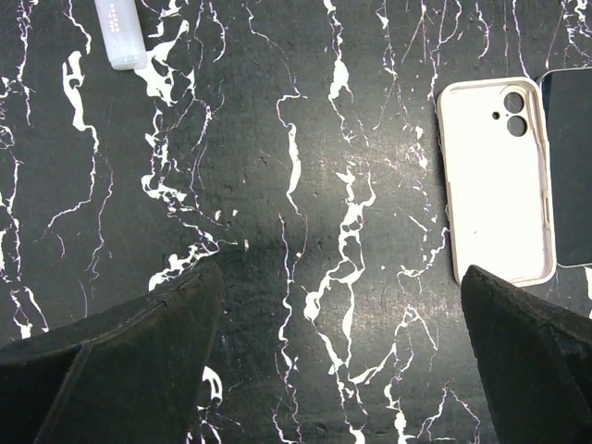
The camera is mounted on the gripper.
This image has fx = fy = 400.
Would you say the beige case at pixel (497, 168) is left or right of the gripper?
right
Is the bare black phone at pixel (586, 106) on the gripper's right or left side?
That's right.
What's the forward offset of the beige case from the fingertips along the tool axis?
Still 0.138 meters.
